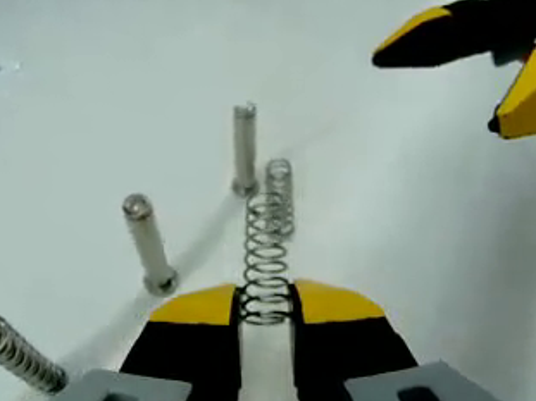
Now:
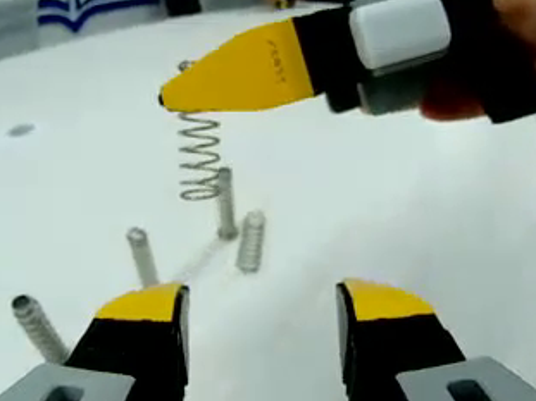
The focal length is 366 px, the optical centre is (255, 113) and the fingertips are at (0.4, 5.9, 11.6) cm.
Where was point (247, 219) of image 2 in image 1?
[268, 169]
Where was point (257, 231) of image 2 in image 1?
[282, 183]
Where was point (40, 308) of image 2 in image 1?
[12, 331]
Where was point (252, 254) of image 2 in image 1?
[278, 211]
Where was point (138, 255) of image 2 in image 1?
[140, 231]
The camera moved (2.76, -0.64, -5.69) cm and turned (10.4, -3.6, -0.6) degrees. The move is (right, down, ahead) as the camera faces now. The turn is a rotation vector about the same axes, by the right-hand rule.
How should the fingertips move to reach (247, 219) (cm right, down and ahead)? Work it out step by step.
Match in image 1: (268, 169)
Lens distortion: small
Corrected for the turn = (268, 169) rotated by (-10.4, 3.6, 0.6) degrees = (291, 240)
Parallax in x = 291 - 247 = 44 px
Pixels from centre = 291 - 255 = 36 px
Depth = (focal length * move right - pixels from centre * move ahead) / parallax = (366 * 2.76 - 36 * (-5.69)) / 44 = (1010.16 - (-204.84)) / 44 = 1215 / 44 = 27.6 cm
Right of the camera: about -0.6 cm
Down from the camera: about 8.2 cm
Offset = (right, down, depth) - fingertips = (-0.6, 8.2, 27.6) - (0.4, 5.9, 11.6) = (-1.0, 2.3, 16.0) cm
If I closed now, would that point be between the fingertips? no
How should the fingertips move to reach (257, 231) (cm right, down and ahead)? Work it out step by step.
Match in image 1: (282, 183)
Lens distortion: small
Corrected for the turn = (282, 183) rotated by (-10.4, 3.6, 0.6) degrees = (306, 256)
Parallax in x = 306 - 257 = 49 px
Pixels from centre = 306 - 255 = 51 px
Depth = (focal length * move right - pixels from centre * move ahead) / parallax = (366 * 2.76 - 51 * (-5.69)) / 49 = (1010.16 - (-290.19)) / 49 = 1300.35 / 49 = 26.5 cm
Right of the camera: about 0.2 cm
Down from the camera: about 8.9 cm
Offset = (right, down, depth) - fingertips = (0.2, 8.9, 26.5) - (0.4, 5.9, 11.6) = (-0.2, 3.0, 14.9) cm
If I closed now, would that point be between the fingertips? no
